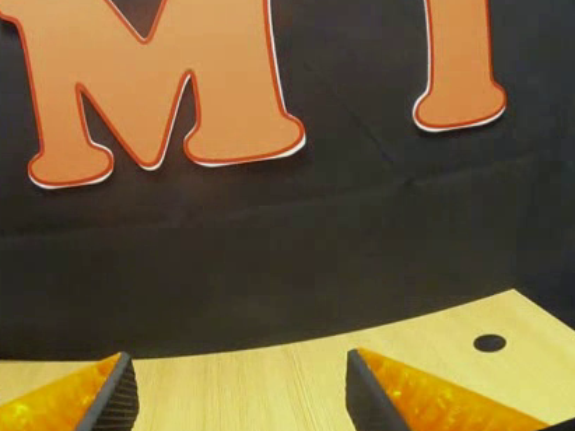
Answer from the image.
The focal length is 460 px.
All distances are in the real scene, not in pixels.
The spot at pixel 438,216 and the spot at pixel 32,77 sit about 602 millimetres from each other.
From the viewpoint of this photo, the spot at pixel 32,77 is 456 millimetres away.
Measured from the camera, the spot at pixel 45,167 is 510 millimetres away.
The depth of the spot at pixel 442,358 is 646 millimetres.
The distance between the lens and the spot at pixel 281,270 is 650 millimetres.
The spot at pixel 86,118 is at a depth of 493 millimetres.
